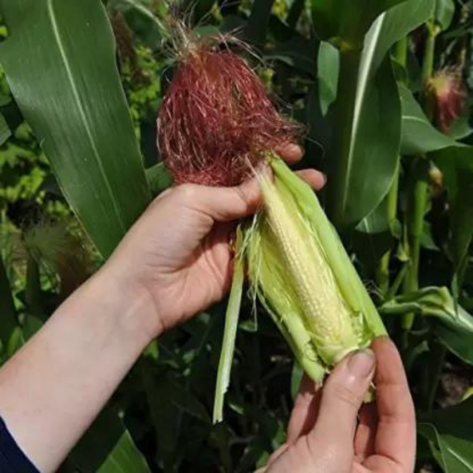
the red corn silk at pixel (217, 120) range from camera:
99 centimetres
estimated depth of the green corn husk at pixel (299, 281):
99 centimetres
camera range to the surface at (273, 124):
101 centimetres
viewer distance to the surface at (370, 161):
110 centimetres
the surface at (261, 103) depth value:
100 centimetres
